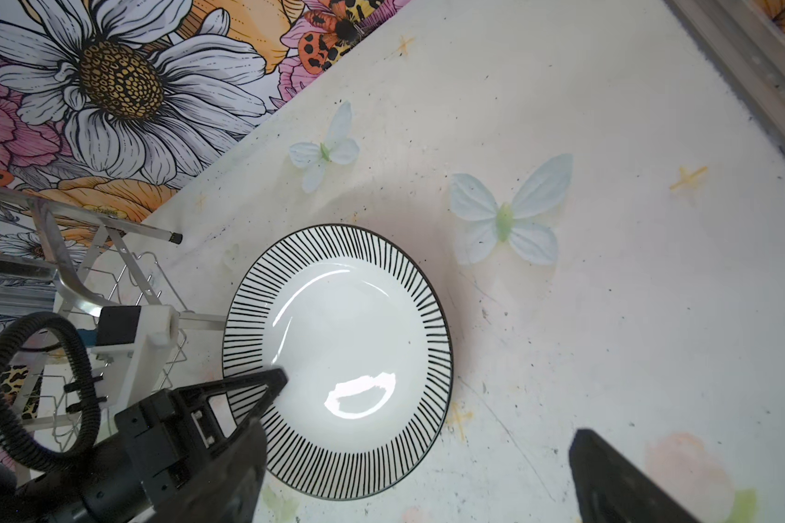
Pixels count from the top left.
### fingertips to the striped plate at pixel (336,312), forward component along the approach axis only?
approximately 7.4 inches

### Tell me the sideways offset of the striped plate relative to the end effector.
left by 3.3 inches

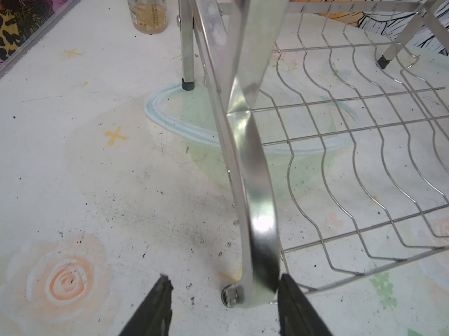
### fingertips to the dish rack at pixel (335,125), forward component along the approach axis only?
approximately 8.5 inches

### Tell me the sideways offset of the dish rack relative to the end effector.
right by 5.4 inches

